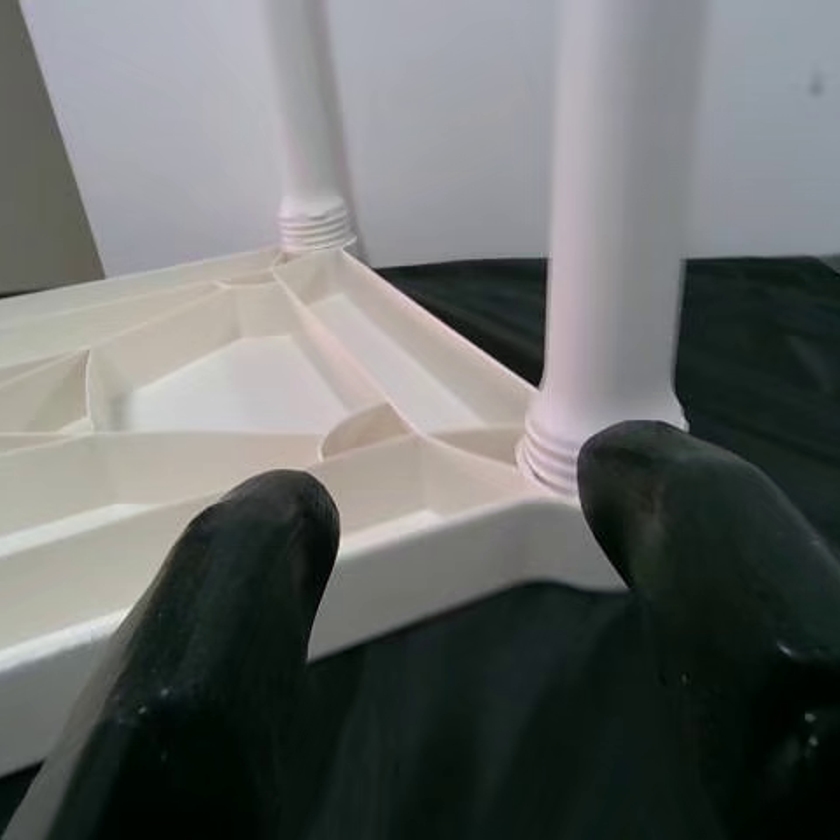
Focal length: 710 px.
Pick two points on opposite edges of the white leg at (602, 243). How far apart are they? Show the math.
Real span ≈ 3.6 cm
Opposite edges: (552, 238), (683, 251)
Span in the image = sqrt((683 - 552)^2 + (251 - 238)^2) = 132 px
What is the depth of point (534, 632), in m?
0.20
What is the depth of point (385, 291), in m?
0.41
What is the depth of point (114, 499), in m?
0.27
